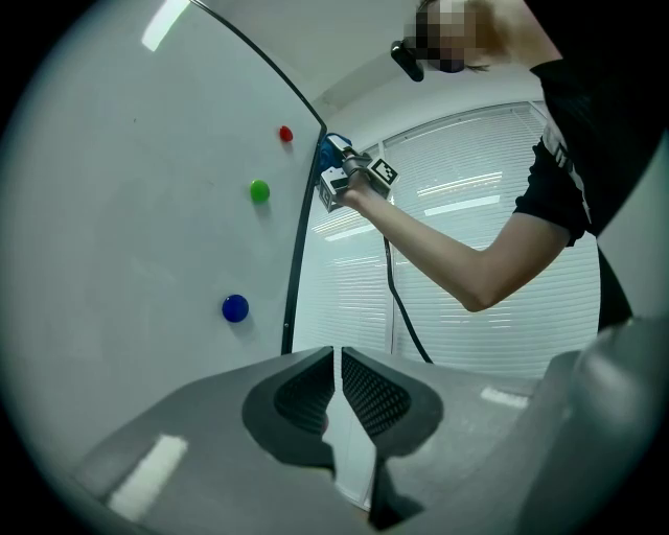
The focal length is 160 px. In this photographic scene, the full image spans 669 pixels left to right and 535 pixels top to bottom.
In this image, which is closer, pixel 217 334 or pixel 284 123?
pixel 217 334

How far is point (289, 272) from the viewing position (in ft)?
0.749

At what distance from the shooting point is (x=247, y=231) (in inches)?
6.76

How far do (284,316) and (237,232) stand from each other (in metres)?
0.128

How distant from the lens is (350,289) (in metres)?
0.883

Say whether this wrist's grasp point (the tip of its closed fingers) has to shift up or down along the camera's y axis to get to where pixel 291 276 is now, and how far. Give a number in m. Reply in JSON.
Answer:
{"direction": "up", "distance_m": 0.040}

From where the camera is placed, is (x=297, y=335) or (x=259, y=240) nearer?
(x=259, y=240)

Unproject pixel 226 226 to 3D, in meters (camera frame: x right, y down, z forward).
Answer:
(-0.121, -0.045, 0.149)

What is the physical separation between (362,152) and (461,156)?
73.4cm

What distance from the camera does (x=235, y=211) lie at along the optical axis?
0.158 meters

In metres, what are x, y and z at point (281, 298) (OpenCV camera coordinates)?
(-0.078, 0.044, 0.212)

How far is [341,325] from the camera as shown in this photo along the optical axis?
0.866 metres

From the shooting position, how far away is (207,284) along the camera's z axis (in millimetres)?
129

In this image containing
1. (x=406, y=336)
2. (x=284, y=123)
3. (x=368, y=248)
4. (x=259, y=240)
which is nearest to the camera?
(x=259, y=240)

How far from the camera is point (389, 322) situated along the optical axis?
0.693 metres

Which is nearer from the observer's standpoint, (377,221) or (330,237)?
(377,221)

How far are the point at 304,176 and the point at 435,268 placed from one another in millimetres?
287

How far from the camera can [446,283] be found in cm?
23.9

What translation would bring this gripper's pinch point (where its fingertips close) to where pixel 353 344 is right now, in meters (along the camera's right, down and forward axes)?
(0.081, 0.356, 0.675)

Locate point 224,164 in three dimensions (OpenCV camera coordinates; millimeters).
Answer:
(-131, -120, 141)

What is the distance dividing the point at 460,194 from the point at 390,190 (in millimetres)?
597

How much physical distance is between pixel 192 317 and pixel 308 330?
988mm

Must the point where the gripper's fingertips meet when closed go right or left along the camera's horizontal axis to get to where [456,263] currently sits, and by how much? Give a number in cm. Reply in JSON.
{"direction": "right", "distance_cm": 18.6}

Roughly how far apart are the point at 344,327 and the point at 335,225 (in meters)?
0.686

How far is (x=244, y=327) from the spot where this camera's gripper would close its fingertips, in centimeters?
12.6

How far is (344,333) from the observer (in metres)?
0.839

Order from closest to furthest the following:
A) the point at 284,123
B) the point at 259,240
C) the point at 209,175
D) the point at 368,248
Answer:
1. the point at 209,175
2. the point at 259,240
3. the point at 284,123
4. the point at 368,248
